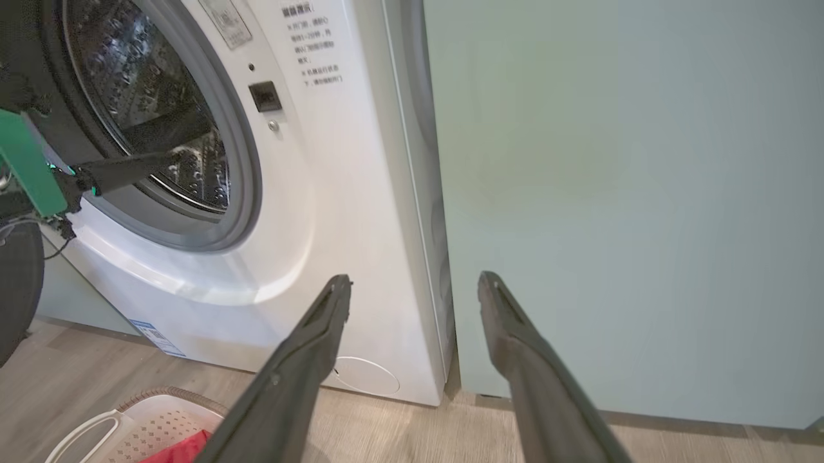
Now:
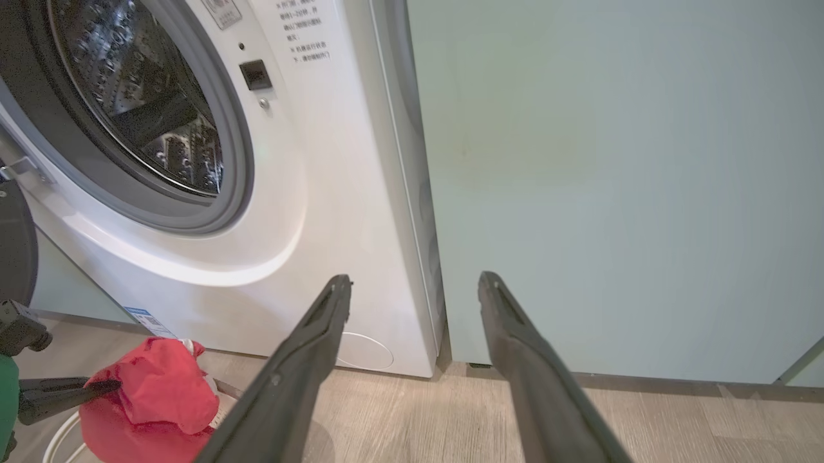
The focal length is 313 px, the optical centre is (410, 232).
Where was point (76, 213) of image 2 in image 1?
[84, 226]
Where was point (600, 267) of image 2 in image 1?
[625, 304]
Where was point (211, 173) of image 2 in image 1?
[222, 187]
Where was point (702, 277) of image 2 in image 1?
[734, 318]
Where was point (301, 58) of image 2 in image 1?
[312, 81]
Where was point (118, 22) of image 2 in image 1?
[135, 36]
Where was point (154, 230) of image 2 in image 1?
[161, 245]
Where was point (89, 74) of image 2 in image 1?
[104, 87]
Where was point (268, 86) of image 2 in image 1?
[277, 108]
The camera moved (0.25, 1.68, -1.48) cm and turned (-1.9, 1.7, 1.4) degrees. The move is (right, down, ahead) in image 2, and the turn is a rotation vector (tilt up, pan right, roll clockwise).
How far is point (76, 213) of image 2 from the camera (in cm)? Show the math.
Same point in image 1: (84, 226)
Lens distortion: too large to triangulate
Estimated depth ≈ 44.1 cm
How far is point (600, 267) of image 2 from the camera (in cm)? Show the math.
Same point in image 1: (625, 304)
Lens distortion: small
Without the rotation = (625, 304) rotated by (1.9, -1.7, -1.4) degrees = (612, 287)
Parallax in y = 287 − 267 = 20 px
Pixels from centre = 287 − 232 = 55 px
Depth = (focal length × move down − pixels from centre × move ahead) ÷ parallax = (313 × 1.68 − 55 × (-1.48)) ÷ 20 = (525.84 − (-81.4)) ÷ 20 = 607.24 ÷ 20 = 30.4 cm
